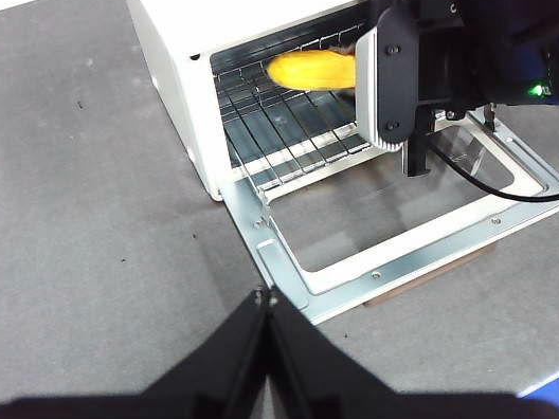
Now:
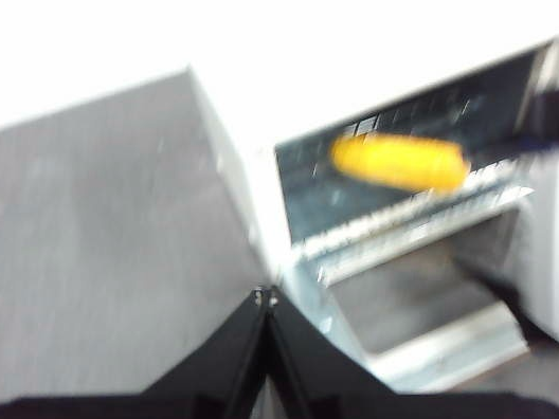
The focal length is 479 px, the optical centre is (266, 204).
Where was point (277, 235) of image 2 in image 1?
[218, 154]
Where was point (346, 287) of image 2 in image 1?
[287, 208]
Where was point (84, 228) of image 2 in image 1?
[7, 148]
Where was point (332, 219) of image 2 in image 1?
[273, 144]
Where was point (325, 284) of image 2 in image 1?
[266, 206]
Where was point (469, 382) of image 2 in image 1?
[400, 294]
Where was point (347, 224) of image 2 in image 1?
[288, 149]
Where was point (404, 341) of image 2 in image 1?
[341, 258]
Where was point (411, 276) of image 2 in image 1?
[350, 197]
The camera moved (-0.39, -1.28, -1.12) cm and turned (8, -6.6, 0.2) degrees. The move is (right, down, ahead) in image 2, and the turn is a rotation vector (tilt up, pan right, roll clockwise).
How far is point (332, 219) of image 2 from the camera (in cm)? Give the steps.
Match in image 1: (273, 144)
Lens distortion: small
Corrected for the turn = (273, 144) rotated by (-8, 6.6, -0.2) degrees = (328, 211)
Shift in y = 211 − 219 = -8 px, too small to triangulate
Estimated depth ≈ 50.3 cm
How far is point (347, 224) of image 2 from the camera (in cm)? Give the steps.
Match in image 1: (288, 149)
Lens distortion: small
Corrected for the turn = (288, 149) rotated by (-8, 6.6, -0.2) degrees = (344, 216)
Shift in y = 216 − 224 = -8 px, too small to triangulate
Estimated depth ≈ 49.8 cm
